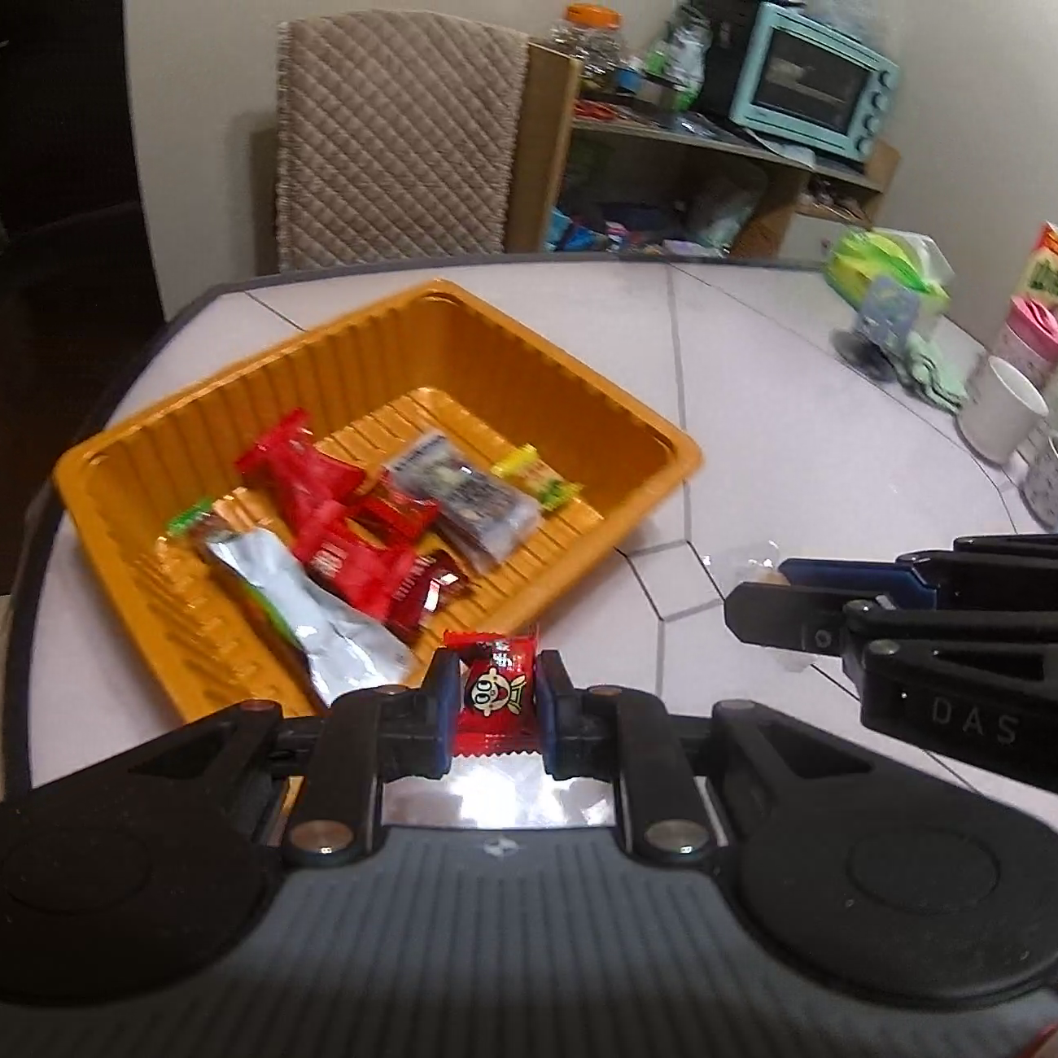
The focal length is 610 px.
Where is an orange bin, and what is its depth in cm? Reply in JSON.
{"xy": [426, 358], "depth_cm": 39.7}
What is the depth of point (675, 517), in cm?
37.2
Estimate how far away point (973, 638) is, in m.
0.103
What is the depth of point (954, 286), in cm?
103.8
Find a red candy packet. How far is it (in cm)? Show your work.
Position in the image: (495, 721)
Endpoints: (489, 633), (492, 754)
Size in pixels = √((492 − 489)² + (754 − 633)²) = 121 px
Real size ≈ 3.0 cm
Depth = focal length × real size ÷ size in pixels = 610 × 3.0 ÷ 121 = 15.1 cm
